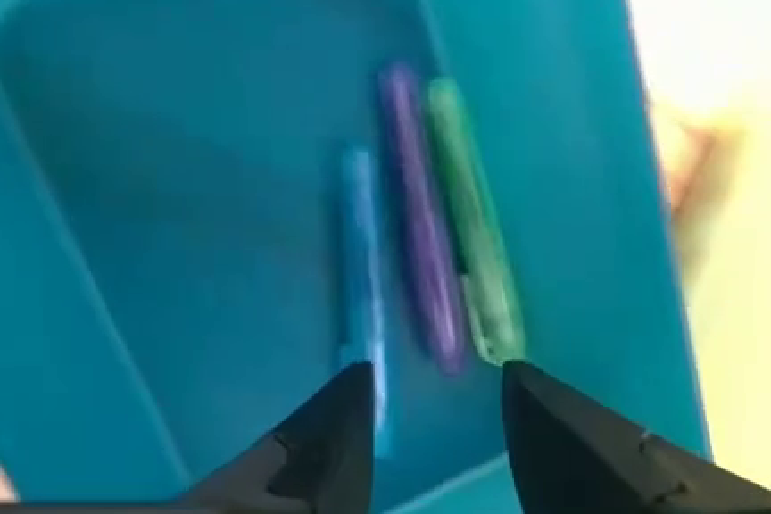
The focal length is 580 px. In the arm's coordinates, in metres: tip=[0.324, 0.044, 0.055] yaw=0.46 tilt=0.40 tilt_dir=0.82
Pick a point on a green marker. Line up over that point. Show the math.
Green marker: at (472, 223)
Spot straight below the gripper: (343, 312)
Gap right in the picture ≈ 0.035 m
Gap up in the picture ≈ 0.025 m
Picture right, in the arm's axes = (cos(yaw), sin(yaw)) = (cos(0.46), sin(0.46)) = (0.896, 0.444)
Picture up, in the arm's axes = (-sin(yaw), cos(yaw)) = (-0.444, 0.896)
Move = gap right × picture right + gap up × picture up = 0.035 × (0.896, 0.444) + 0.025 × (-0.444, 0.896) = (0.020, 0.038) m
Goal = tip + move = (0.324, 0.044) + (0.020, 0.038) = (0.344, 0.082) m
Length of the move = √(0.020² + 0.038²) = 0.043 m
Lined up before moving (within 0.02 m)? 0.043 ≥ 0.02, so no
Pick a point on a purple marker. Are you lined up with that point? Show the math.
Purple marker: at (420, 215)
Spot straight below the gripper: (343, 312)
Gap right in the picture ≈ 0.021 m
Gap up in the picture ≈ 0.029 m
Picture right, in the arm's axes = (cos(yaw), sin(yaw)) = (cos(0.46), sin(0.46)) = (0.896, 0.444)
Picture up, in the arm's axes = (-sin(yaw), cos(yaw)) = (-0.444, 0.896)
Move = gap right × picture right + gap up × picture up = 0.021 × (0.896, 0.444) + 0.029 × (-0.444, 0.896) = (0.006, 0.035) m
Goal = tip + move = (0.324, 0.044) + (0.006, 0.035) = (0.330, 0.079) m
Length of the move = √(0.006² + 0.035²) = 0.036 m
Lined up (within 0.02 m)? 0.036 ≥ 0.02, so no
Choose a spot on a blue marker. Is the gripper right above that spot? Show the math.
Blue marker: at (363, 286)
Spot straight below the gripper: (343, 312)
Gap right in the picture ≈ 0.005 m
Gap up in the picture ≈ 0.008 m
Picture right, in the arm's axes = (cos(yaw), sin(yaw)) = (cos(0.46), sin(0.46)) = (0.896, 0.444)
Picture up, in the arm's axes = (-sin(yaw), cos(yaw)) = (-0.444, 0.896)
Move = gap right × picture right + gap up × picture up = 0.005 × (0.896, 0.444) + 0.008 × (-0.444, 0.896) = (0.001, 0.009) m
Goal = tip + move = (0.324, 0.044) + (0.001, 0.009) = (0.325, 0.053) m
Length of the move = √(0.001² + 0.009²) = 0.009 m
Lined up (within 0.02 m)? 0.009 < 0.02, so yes
